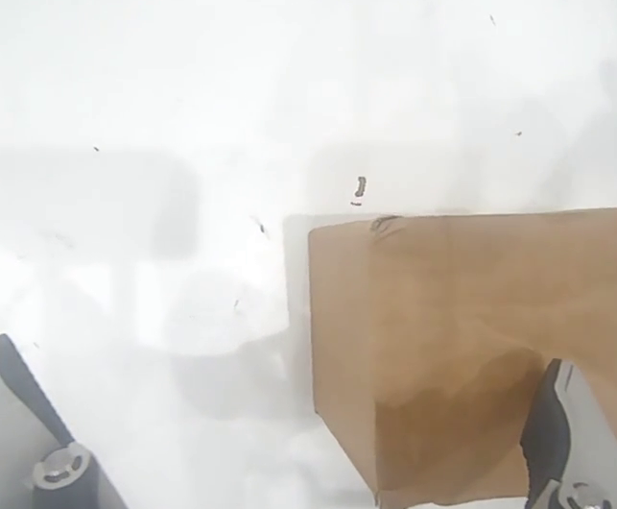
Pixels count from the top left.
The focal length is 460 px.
- Please tell me whether the point at (543, 415) or the point at (522, 401) is farther from the camera.
- the point at (522, 401)
- Please tell me whether the point at (595, 340) or the point at (53, 455) is farther from the camera.
- the point at (595, 340)
- Please tell me whether the carton at (491, 337) or the point at (584, 120) is farther from the camera.
- the point at (584, 120)
- Please tell me whether the point at (204, 151) or the point at (429, 402) is farther from the camera.
- the point at (204, 151)
- What is the true 3D distance from the carton at (491, 337) to the point at (595, 340), in centimeters? A rough figure will do. Spell it out.
- three centimetres
